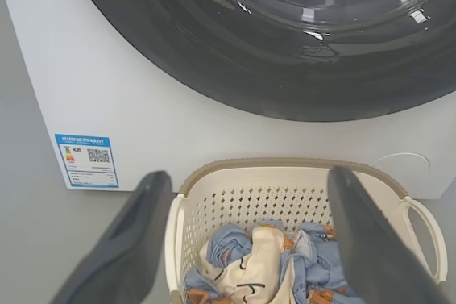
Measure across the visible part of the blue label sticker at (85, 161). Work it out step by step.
Physical span ≈ 6.7 cm
Edges: (62, 161), (114, 161)
Span in pixels = 114 - 62 = 52 px
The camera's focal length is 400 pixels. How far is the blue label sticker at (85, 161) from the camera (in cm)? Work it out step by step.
Distance from the camera = focal length · physical span / span in pixels = 400 · 6.7 / 52 = 51.5 cm
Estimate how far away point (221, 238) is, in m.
0.507
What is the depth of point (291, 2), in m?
0.411
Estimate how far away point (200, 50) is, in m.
0.379
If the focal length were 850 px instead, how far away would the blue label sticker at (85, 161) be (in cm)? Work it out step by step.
Distance from the camera = focal length · physical span / span in pixels = 850 · 6.7 / 52 = 109.5 cm
